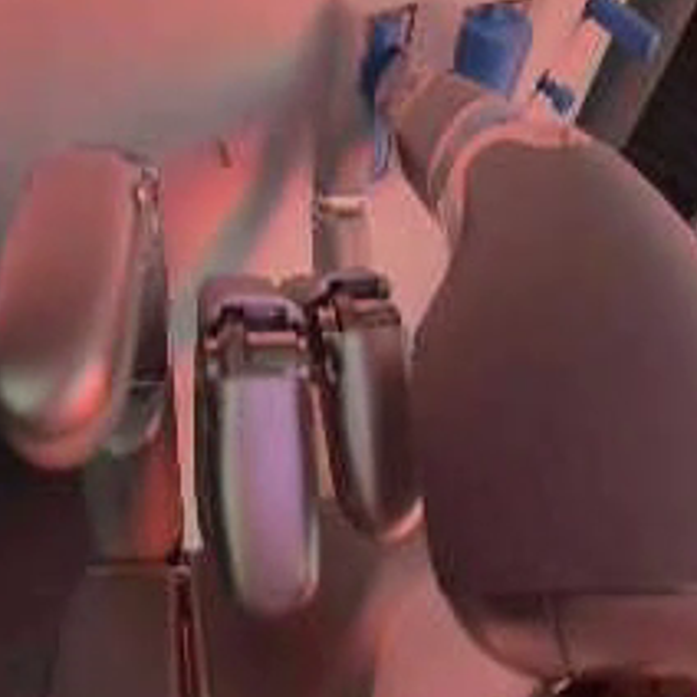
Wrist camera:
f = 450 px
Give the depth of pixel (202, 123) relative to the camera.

~10.5 centimeters

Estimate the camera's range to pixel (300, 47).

~10.9 centimeters

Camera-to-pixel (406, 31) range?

~11.3 centimeters

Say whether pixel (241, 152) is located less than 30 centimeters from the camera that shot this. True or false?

true

